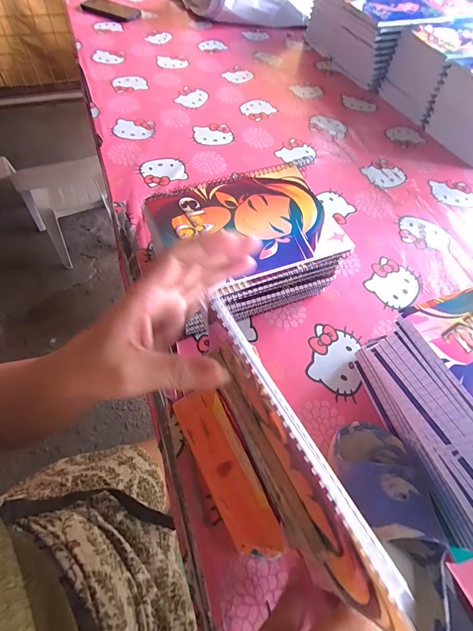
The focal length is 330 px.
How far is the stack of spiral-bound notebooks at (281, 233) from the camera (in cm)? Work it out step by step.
Edge pixels: (153, 248), (324, 206)
Actual size ≈ 22.2 cm
Size in the image = √((324 - 153)² + (248 - 206)²) = 176 px
Distance = focal length × actual size / size in the image = 330 × 22.2 / 176 = 41.6 cm
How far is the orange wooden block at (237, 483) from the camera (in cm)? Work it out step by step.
Edge pixels: (191, 394), (266, 554)
Actual size ≈ 17.3 cm
Size in the image = √((266 - 191)² + (554 - 394)²) = 177 px
Distance = focal length × actual size / size in the image = 330 × 17.3 / 177 = 32.3 cm
